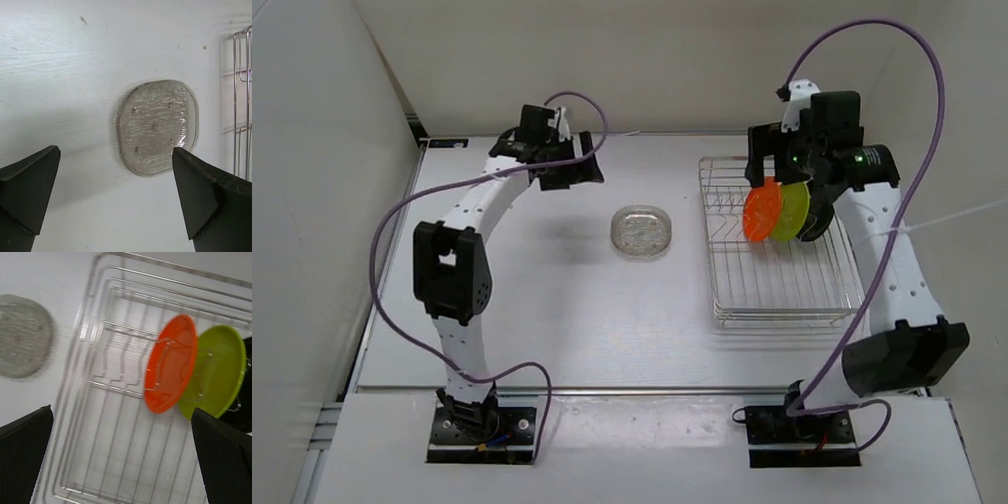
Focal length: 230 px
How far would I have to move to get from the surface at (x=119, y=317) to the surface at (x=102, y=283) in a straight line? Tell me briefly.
Estimated: 2.8 inches.
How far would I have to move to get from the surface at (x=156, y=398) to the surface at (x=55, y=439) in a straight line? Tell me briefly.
Estimated: 8.3 inches.
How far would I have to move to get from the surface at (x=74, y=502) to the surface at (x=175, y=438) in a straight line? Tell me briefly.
Estimated: 8.7 inches.
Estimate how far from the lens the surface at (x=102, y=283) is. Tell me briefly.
Its depth is about 17.3 inches.
